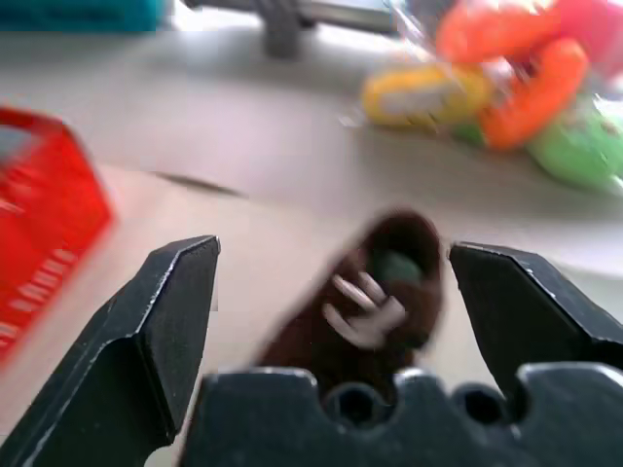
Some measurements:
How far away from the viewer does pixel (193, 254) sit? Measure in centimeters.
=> 8.3
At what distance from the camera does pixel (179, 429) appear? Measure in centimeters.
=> 6.8
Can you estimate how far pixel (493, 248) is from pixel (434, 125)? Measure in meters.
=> 0.216
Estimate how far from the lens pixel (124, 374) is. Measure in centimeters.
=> 6.0
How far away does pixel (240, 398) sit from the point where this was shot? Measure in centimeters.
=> 5.4
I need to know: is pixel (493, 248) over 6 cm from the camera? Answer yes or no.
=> Yes.
